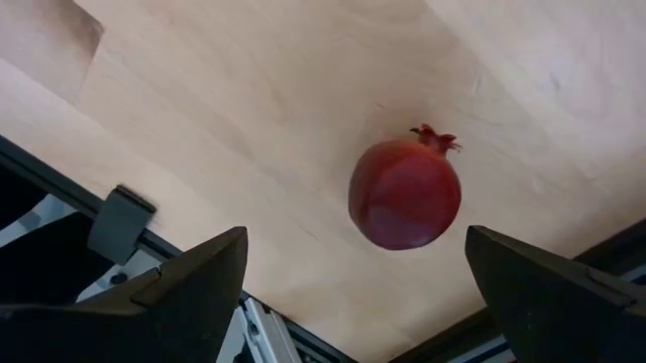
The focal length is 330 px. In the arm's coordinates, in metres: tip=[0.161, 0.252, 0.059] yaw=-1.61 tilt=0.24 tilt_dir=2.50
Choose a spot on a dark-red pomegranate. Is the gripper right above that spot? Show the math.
Dark-red pomegranate: pixel (404, 194)
Where the gripper would land: (360, 197)
Offset right in the picture ~ 0.016 m
Offset up in the picture ~ 0.005 m
Picture right, in the arm's axes = (cos(yaw), sin(yaw)) = (cos(-1.61), sin(-1.61)) = (-0.039, -0.999)
Picture up, in the arm's axes = (-sin(yaw), cos(yaw)) = (0.999, -0.039)
Move = offset right * picture right + offset up * picture up = 0.016 * (-0.039, -0.999) + 0.005 * (0.999, -0.039) = (0.004, -0.016) m
Target = tip + move = (0.161, 0.252) + (0.004, -0.016) = (0.165, 0.236) m
Distance to move = sqrt(0.004**2 + (-0.016)**2) = 0.016 m
Lined up (within 0.02 m)? 0.016 < 0.02, so yes
